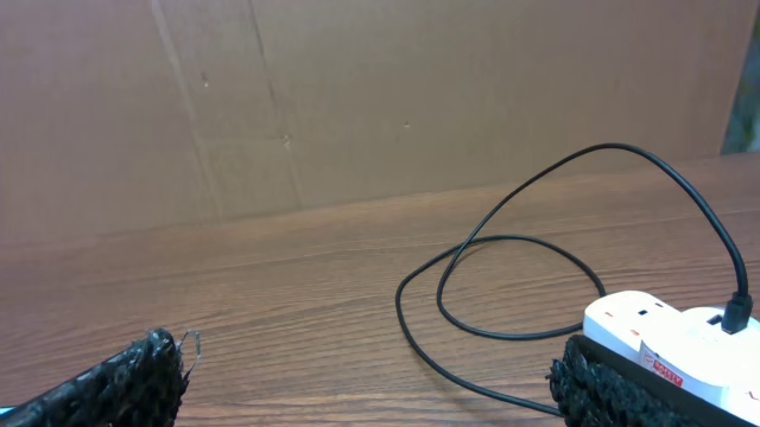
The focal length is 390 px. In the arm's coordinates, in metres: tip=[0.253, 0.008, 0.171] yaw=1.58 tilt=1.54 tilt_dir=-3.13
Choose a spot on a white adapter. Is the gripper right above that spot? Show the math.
White adapter: at (673, 342)
Spot straight below the gripper: below the image
Offset right in the image ≈ 0.169 m
Offset up in the image ≈ 0.111 m
Image right, in the arm's axes = (cos(yaw), sin(yaw)) = (cos(1.58), sin(1.58)) = (-0.009, 1.000)
Image up, in the arm's axes = (-sin(yaw), cos(yaw)) = (-1.000, -0.009)
Move = offset right × image right + offset up × image up = 0.169 × (-0.009, 1.000) + 0.111 × (-1.000, -0.009) = (-0.113, 0.168) m
New position = tip + move = (0.253, 0.008) + (-0.113, 0.168) = (0.140, 0.176) m
Length of the move = √((-0.113)² + 0.168²) = 0.202 m
Lined up (within 0.02 m)? 0.202 ≥ 0.02, so no
